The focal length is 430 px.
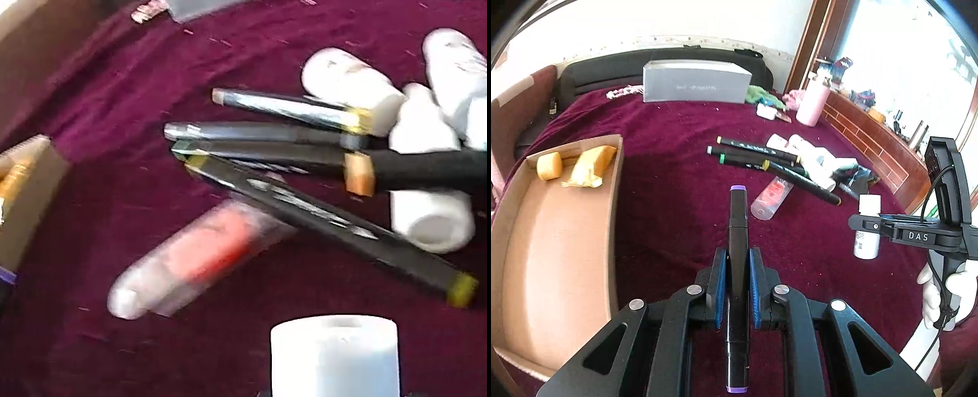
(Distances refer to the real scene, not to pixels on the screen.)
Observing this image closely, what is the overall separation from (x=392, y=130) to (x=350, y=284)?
0.086 m

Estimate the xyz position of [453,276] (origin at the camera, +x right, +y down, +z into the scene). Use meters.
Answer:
(0.076, 0.027, 0.142)

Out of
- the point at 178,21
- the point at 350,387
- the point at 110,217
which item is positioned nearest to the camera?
the point at 350,387

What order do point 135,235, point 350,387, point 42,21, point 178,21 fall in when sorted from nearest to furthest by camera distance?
point 350,387, point 135,235, point 178,21, point 42,21

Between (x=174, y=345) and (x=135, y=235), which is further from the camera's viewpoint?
(x=135, y=235)

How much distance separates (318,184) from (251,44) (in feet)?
0.692

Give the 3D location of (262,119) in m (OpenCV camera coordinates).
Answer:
(0.011, -0.052, 0.281)

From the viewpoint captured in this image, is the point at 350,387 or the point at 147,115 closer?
the point at 350,387

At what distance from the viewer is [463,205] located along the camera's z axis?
0.147m

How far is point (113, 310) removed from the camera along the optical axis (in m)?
0.229

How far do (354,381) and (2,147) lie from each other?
57.4 centimetres

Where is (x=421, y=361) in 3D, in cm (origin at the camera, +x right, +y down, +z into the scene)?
(6.3, 5.7, 13.6)

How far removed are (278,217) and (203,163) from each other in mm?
51

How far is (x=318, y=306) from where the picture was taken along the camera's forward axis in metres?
0.172

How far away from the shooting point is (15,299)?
0.290m

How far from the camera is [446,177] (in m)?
0.143

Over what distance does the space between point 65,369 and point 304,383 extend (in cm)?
18.8

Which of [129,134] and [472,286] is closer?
[472,286]

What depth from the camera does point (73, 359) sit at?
22.0 cm

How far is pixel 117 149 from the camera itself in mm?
355

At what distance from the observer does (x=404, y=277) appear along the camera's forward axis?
0.153m

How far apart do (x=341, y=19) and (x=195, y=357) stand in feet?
0.986

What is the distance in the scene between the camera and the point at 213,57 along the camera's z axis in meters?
0.396
